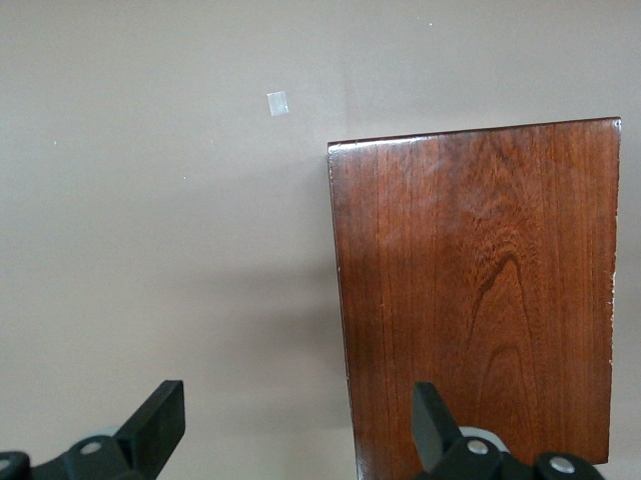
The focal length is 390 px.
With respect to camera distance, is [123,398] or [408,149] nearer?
[408,149]

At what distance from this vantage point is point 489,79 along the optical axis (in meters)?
0.53

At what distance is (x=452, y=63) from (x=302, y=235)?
0.31m

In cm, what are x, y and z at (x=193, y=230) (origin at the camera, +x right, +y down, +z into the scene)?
(-18.7, -2.0, 55.8)

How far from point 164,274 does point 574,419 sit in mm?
533

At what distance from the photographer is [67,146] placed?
536 mm

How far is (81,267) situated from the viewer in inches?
22.27

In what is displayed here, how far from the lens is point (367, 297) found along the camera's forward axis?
14.10 inches

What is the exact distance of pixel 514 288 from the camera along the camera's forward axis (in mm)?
358

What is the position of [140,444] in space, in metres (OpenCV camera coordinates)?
(-0.056, 0.061, 0.117)

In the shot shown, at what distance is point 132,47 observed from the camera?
1.689 feet

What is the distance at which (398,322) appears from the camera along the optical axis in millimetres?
363

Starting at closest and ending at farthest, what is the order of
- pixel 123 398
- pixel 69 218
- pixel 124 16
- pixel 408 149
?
pixel 408 149, pixel 124 16, pixel 69 218, pixel 123 398

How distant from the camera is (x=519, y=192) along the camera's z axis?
13.51 inches

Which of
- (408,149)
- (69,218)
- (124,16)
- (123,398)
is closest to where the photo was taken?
(408,149)

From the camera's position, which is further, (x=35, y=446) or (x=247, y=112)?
(x=35, y=446)

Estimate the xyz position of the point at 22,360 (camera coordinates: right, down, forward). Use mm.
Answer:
(-461, 178, 589)

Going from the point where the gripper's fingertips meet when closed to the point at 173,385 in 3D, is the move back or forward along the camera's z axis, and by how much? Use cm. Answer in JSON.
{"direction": "back", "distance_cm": 2.1}

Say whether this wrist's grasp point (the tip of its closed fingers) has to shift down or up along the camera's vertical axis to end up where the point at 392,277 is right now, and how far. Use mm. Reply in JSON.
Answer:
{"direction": "up", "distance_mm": 32}

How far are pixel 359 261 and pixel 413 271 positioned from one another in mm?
51

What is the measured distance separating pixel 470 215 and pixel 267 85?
13.08 inches

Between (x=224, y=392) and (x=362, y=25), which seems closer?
(x=362, y=25)

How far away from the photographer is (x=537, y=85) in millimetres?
526

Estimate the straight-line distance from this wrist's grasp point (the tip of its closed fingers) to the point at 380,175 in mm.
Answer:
222

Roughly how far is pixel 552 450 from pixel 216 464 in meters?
0.49

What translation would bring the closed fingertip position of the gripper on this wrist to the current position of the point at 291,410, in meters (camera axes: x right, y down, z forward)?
(-0.039, 0.198, 0.441)

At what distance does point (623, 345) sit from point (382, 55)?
57.1cm
